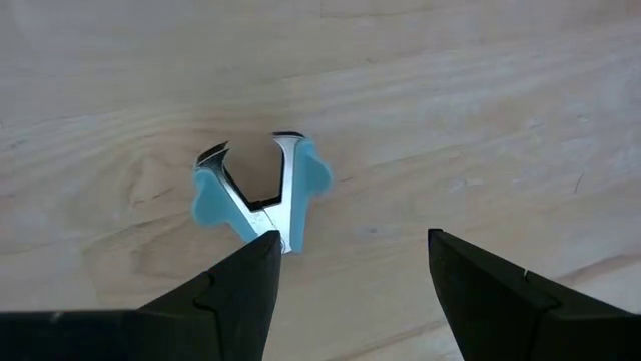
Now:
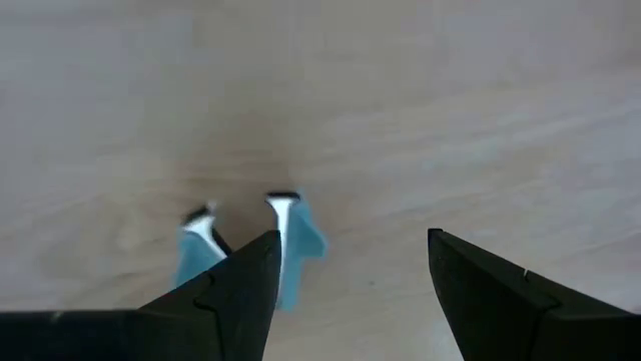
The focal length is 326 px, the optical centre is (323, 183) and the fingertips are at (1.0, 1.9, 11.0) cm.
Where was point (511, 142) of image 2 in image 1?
[497, 94]
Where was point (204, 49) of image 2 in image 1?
out of view
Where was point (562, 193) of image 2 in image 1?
[547, 143]
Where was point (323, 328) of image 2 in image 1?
[330, 273]
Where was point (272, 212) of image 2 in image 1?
[279, 149]
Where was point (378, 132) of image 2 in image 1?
[372, 84]
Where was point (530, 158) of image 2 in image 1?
[516, 110]
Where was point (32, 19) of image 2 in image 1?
out of view
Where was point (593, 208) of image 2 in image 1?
[576, 158]
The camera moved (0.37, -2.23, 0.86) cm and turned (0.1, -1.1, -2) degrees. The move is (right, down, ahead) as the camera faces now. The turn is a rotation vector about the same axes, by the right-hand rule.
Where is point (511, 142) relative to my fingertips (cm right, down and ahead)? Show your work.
Match in image 1: (497, 94)
Lens distortion: small
With the camera's turn undone = (497, 94) rotated by (-0.1, 1.1, 2) degrees = (508, 100)
Disparity in y = 100 − 142 = -42 px
Pixels from centre = 100 − 183 = -83 px
Depth = (focal length × move down − pixels from centre × move ahead) / disparity = (326 × (-2.23) − (-83) × 0.86) / (-42) = (-726.98 − (-71.38)) / (-42) = -655.6 / (-42) = 15.6 cm
Right of the camera = (x − centre x) × depth / focal length = (511 − 323) × 15.6 / 326 = 9.0 cm
Down from the camera = (y − centre y) × depth / focal length = (142 − 183) × 15.6 / 326 = -2.0 cm
From the fingertips = (right, down, depth) − fingertips = (9.0, -2.0, 15.6) − (1.0, 1.9, 11.0) = (8.0, -3.9, 4.6) cm
Is that point where the fingertips would close? no
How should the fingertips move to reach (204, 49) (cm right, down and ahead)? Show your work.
Match in image 1: out of view, so can't triangulate
Estimated depth ≈ 11.7 cm
Right of the camera = (x − centre x) × depth / focal length = (204 − 323) × 11.7 / 326 = -4.3 cm
Down from the camera = (y − centre y) × depth / focal length = (49 − 183) × 11.7 / 326 = -4.8 cm
From the fingertips = (right, down, depth) − fingertips = (-4.3, -4.8, 11.7) − (1.0, 1.9, 11.0) = (-5.3, -6.7, 0.7) cm
Is that point where the fingertips would close? no
